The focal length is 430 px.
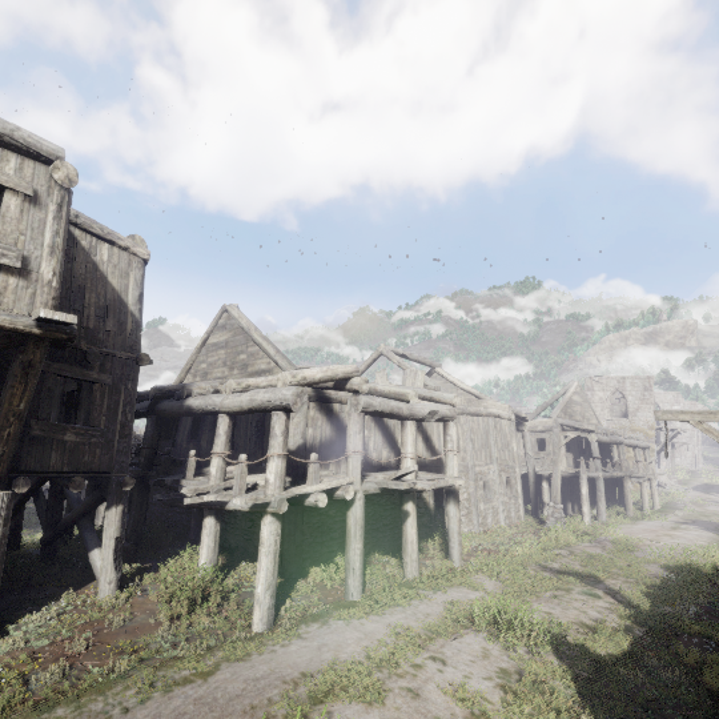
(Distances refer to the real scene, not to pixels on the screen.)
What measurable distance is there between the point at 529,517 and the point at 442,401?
1270 centimetres

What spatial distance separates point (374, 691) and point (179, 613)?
472 centimetres

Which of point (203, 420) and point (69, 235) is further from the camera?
point (203, 420)

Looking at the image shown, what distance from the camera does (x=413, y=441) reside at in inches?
489

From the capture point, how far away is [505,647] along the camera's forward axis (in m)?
7.75

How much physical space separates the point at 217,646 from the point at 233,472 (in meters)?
5.97

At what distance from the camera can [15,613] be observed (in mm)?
8470

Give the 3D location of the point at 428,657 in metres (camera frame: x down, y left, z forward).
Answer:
(5.23, -1.20, 7.30)

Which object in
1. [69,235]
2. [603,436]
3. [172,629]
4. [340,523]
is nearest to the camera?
[172,629]

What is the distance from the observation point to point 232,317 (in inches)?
631

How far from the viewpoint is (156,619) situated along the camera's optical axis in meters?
8.43

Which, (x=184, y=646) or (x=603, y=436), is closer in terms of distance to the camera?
(x=184, y=646)

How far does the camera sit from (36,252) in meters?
6.86

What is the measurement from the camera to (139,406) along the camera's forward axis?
14.5m

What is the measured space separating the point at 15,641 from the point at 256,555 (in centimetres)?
584

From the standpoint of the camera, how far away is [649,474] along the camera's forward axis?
30.8 meters

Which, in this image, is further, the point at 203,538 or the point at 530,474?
the point at 530,474

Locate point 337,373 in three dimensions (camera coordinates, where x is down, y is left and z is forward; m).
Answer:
(0.40, 0.57, 10.96)

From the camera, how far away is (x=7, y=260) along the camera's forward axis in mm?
6477

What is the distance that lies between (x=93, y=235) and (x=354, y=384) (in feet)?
23.0

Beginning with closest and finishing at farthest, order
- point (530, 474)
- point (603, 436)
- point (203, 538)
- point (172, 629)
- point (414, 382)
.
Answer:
point (172, 629) → point (203, 538) → point (414, 382) → point (530, 474) → point (603, 436)

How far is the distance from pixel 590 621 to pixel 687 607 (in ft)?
13.3

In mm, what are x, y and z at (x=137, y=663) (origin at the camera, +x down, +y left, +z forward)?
(5052, 3666, 6830)
